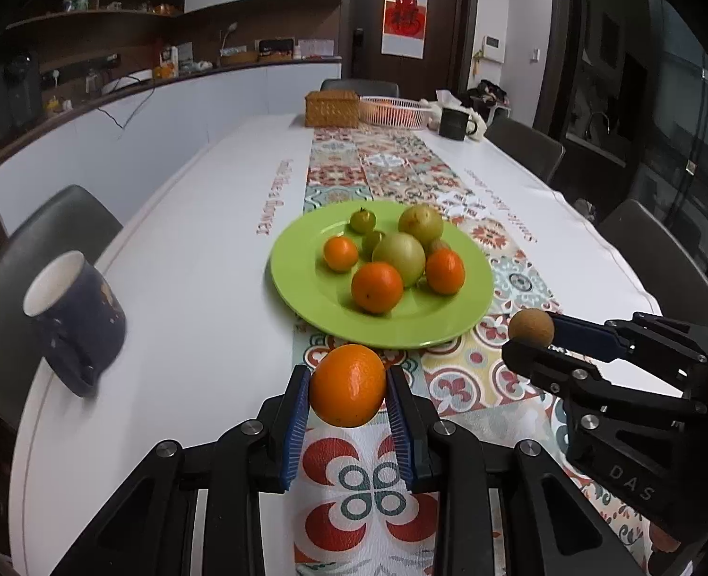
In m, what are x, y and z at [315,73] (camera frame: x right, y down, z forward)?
(-0.224, -1.324, 1.428)

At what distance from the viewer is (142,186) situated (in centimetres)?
94.5

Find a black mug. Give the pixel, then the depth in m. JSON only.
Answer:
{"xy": [454, 122], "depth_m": 0.737}

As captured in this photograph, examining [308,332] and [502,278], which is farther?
[502,278]

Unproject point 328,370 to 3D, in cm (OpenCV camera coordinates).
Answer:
(-0.9, 3.0, 10.4)

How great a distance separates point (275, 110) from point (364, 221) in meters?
1.71

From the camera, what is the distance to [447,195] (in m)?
0.45

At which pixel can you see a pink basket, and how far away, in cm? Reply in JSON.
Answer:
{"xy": [393, 110], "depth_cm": 75.1}

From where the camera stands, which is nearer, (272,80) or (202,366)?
(202,366)

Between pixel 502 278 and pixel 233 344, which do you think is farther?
pixel 502 278

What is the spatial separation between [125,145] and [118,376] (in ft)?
3.65

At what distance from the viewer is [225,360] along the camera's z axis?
0.21m

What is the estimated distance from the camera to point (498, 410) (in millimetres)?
187

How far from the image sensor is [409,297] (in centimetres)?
26.0

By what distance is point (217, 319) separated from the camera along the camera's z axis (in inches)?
9.24

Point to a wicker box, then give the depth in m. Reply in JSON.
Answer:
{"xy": [332, 108], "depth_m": 0.715}

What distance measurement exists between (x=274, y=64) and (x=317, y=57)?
293 mm

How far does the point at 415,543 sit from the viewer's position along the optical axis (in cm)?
12.0

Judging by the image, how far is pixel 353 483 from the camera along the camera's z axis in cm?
14.9

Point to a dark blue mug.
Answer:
(79,321)

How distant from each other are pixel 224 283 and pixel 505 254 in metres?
0.33

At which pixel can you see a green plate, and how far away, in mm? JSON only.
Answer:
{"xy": [303, 290], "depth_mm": 245}
